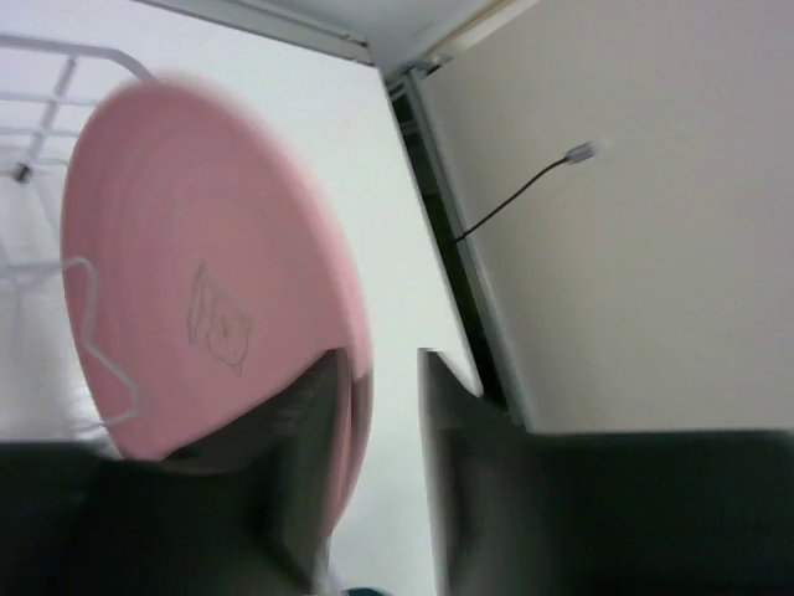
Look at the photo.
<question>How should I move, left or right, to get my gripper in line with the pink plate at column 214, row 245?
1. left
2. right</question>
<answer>1.</answer>
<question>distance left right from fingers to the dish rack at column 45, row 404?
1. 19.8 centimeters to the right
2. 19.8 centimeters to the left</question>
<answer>2.</answer>
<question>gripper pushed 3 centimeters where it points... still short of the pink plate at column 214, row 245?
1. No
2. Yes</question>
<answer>2.</answer>
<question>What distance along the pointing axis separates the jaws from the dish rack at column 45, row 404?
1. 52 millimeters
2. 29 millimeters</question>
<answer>1.</answer>
